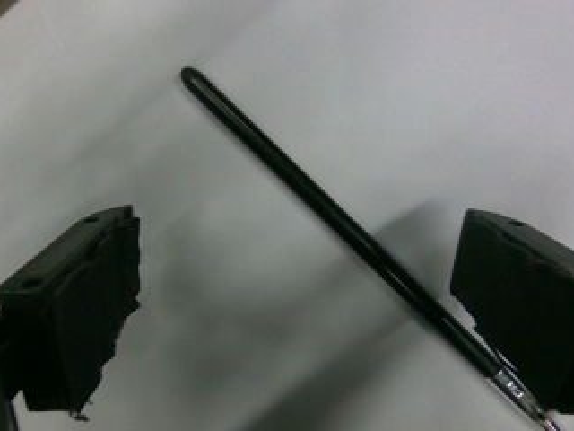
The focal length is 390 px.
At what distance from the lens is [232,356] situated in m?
0.105

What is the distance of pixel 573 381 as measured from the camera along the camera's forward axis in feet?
0.217

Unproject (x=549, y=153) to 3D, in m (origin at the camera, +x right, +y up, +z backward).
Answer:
(0.069, 0.016, -0.106)

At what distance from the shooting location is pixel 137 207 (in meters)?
0.103

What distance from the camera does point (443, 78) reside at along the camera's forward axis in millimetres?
105

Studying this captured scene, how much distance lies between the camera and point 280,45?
0.340 ft

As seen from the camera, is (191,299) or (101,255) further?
(191,299)

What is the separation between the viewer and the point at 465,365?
0.351ft

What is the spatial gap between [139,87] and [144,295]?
5.7 centimetres

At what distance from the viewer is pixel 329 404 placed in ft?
0.348

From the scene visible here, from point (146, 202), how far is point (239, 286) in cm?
3.4

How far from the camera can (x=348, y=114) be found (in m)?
0.105

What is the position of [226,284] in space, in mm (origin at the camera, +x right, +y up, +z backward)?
(-16, -19, -105)

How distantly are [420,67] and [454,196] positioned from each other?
3.5 cm

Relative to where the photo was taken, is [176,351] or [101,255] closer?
[101,255]

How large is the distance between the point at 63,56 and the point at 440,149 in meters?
0.105

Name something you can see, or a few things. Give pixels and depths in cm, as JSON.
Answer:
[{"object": "brush", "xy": [329, 216], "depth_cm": 10.4}]
